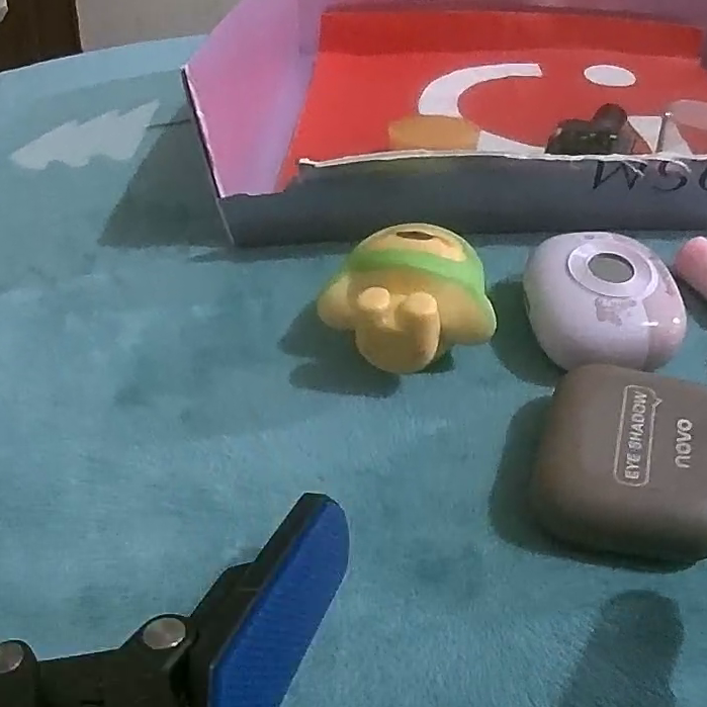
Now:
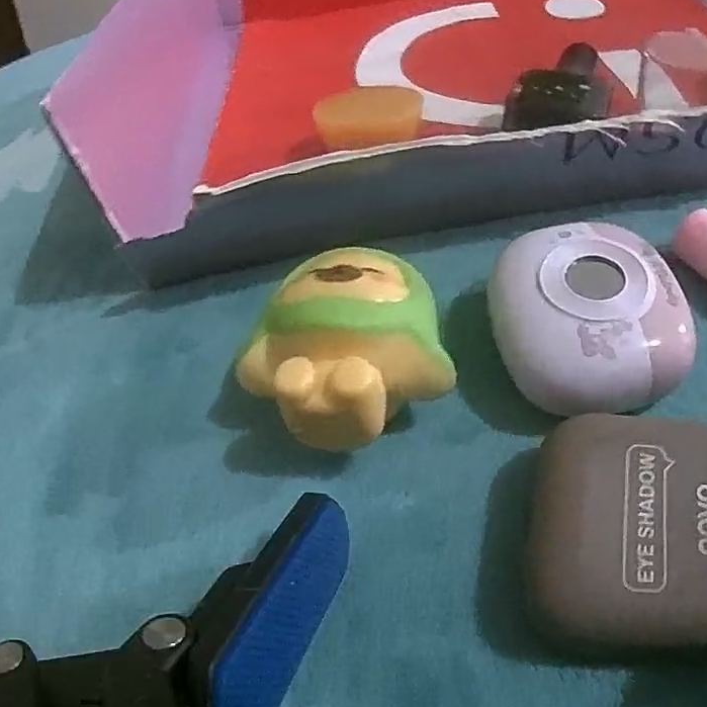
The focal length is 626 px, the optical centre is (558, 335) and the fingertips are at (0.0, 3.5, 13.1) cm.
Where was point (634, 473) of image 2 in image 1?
[629, 404]
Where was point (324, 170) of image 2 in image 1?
[405, 162]
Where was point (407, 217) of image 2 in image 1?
[458, 220]
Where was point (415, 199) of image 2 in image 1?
[467, 205]
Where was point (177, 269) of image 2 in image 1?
[259, 234]
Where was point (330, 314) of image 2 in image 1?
[406, 259]
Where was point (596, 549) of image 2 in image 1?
[594, 452]
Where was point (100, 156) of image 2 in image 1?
[215, 127]
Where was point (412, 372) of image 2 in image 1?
[461, 317]
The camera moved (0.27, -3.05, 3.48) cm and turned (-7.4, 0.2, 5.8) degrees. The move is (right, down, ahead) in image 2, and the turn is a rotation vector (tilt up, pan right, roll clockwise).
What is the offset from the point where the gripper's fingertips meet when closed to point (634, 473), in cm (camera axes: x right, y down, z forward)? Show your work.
In image 1: (629, 404)
Lens distortion: small
Without the rotation = (629, 404) rotated by (7.4, -0.2, -5.8) degrees = (629, 316)
Shift in y = 316 - 473 = -157 px
Pixels from centre = 316 - 335 = -19 px
Depth = (focal length * move down - pixels from centre * move ahead) / shift = (626 * (-3.05) - (-19) * 3.48) / (-157) = (-1909.3 - (-66.12)) / (-157) = -1843.18 / (-157) = 11.7 cm
Right of the camera = (x - centre x) * depth / focal length = (634 - 558) * 11.7 / 626 = 1.4 cm
Down from the camera = (y - centre y) * depth / focal length = (473 - 335) * 11.7 / 626 = 2.6 cm
From the fingertips = (right, down, depth) - fingertips = (1.4, 2.6, 11.7) - (0.0, 3.5, 13.1) = (1.4, -0.9, -1.4) cm
Between the fingers? maybe
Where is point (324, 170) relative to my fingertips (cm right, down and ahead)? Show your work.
In image 1: (405, 162)
Lens distortion: large, but it mostly cancels out here
Without the rotation = (405, 162) rotated by (7.4, -0.2, -5.8) degrees = (374, 89)
Shift in y = 89 - 170 = -81 px
Pixels from centre = 89 - 335 = -246 px
Depth = (focal length * move down - pixels from centre * move ahead) / shift = (626 * (-3.05) - (-246) * 3.48) / (-81) = (-1909.3 - (-856.08)) / (-81) = -1053.22 / (-81) = 13.0 cm
Right of the camera ≈ -5.3 cm
Down from the camera ≈ -3.7 cm
From the fingertips = (right, down, depth) - fingertips = (-5.3, -3.7, 13.0) - (0.0, 3.5, 13.1) = (-5.3, -7.2, -0.1) cm
Between the fingers? no
